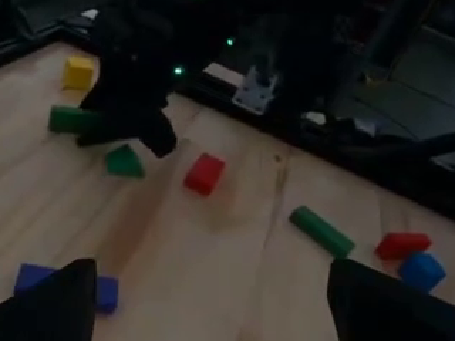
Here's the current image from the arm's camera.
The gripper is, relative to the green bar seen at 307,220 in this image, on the left.
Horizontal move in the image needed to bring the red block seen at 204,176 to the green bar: right.
